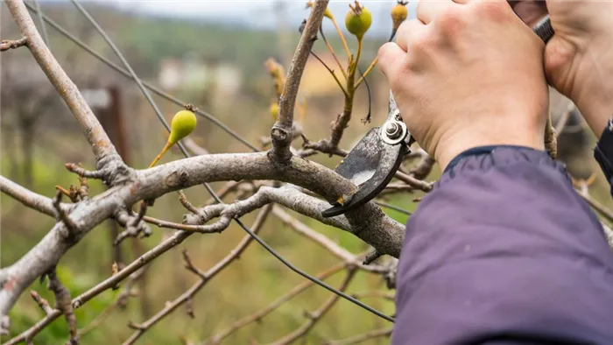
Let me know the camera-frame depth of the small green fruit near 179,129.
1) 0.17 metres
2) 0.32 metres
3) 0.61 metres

3

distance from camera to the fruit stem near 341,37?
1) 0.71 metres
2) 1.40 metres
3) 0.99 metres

1

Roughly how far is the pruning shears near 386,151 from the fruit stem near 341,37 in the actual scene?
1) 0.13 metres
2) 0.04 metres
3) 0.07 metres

1

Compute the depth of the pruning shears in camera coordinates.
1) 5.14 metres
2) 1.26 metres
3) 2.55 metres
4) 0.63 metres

4

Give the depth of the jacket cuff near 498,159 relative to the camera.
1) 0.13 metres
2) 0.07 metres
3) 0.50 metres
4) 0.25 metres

3

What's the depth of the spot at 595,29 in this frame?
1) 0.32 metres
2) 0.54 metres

2

